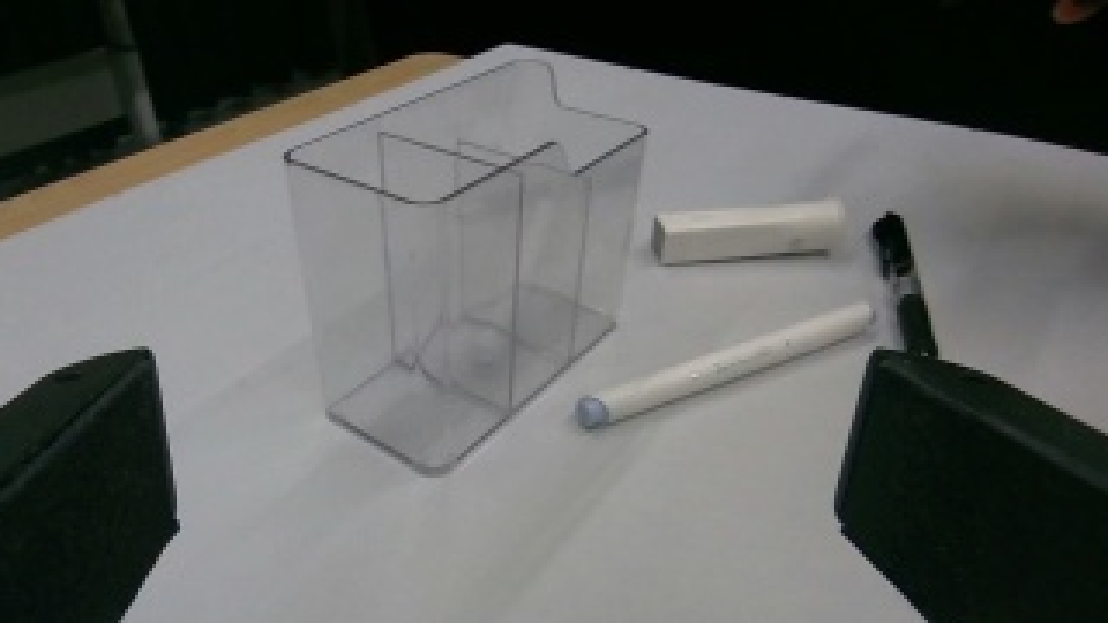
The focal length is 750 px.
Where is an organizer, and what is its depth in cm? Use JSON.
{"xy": [462, 199], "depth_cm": 20.6}
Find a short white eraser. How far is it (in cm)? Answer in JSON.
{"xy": [784, 230], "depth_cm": 36.3}
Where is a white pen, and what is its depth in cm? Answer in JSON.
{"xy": [753, 354], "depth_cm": 29.9}
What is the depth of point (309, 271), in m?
0.247
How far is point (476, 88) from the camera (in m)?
0.285
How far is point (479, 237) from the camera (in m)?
0.222
